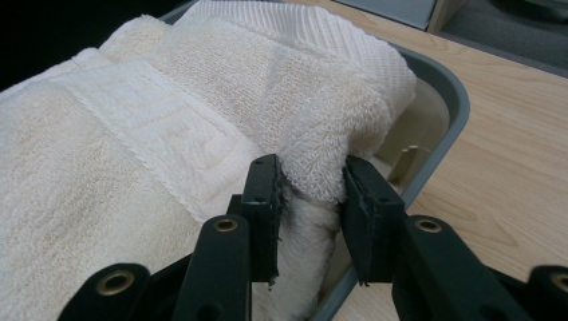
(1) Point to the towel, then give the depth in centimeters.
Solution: (166, 126), 13.0 centimetres
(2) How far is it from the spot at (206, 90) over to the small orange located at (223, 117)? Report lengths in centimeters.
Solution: small orange not found
